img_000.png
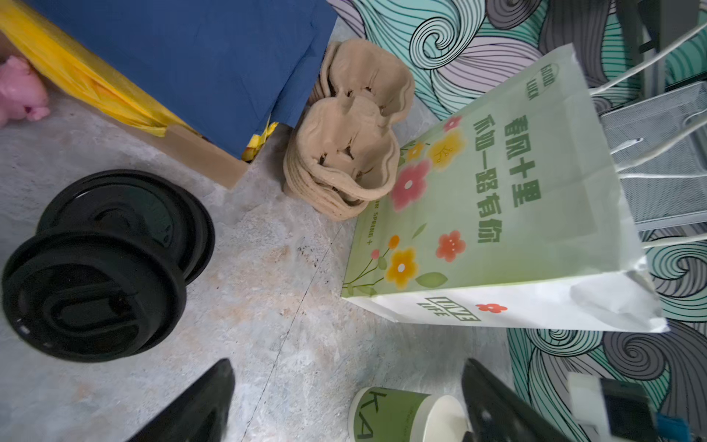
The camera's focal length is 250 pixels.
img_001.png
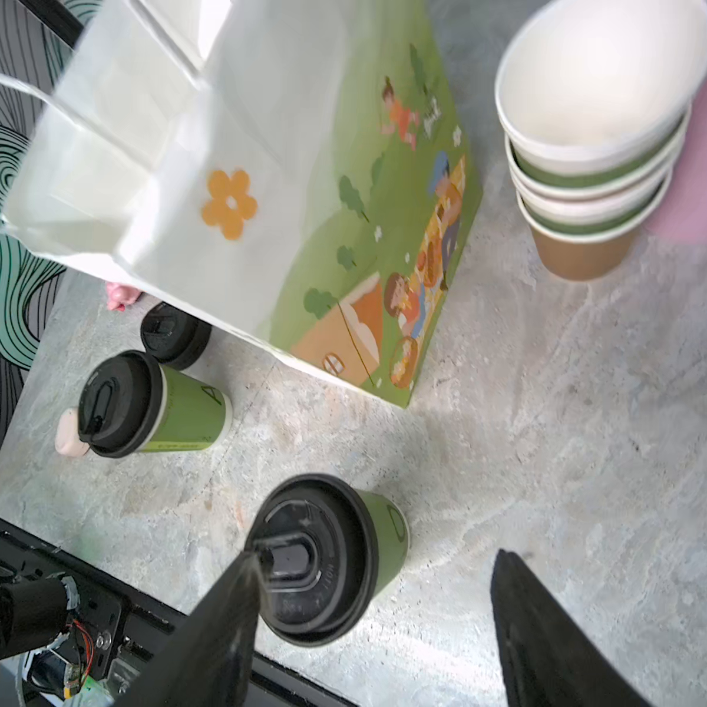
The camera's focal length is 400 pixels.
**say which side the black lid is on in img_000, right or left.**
left

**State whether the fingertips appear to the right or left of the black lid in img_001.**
right

